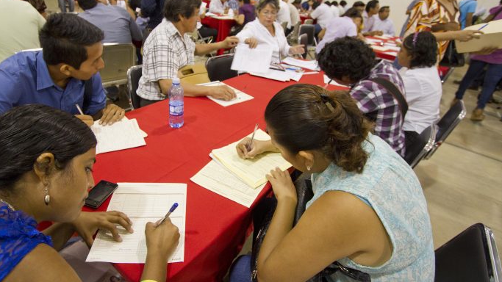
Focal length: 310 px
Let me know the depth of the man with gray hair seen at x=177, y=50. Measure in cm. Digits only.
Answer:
172.4
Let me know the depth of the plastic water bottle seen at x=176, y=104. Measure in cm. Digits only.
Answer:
125.5
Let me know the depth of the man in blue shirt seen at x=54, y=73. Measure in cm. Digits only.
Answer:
123.8
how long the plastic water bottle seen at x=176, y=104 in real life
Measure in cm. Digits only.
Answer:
21.1
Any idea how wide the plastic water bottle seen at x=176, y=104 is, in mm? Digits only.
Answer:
65
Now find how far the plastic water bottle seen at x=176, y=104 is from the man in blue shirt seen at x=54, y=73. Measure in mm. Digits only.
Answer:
498
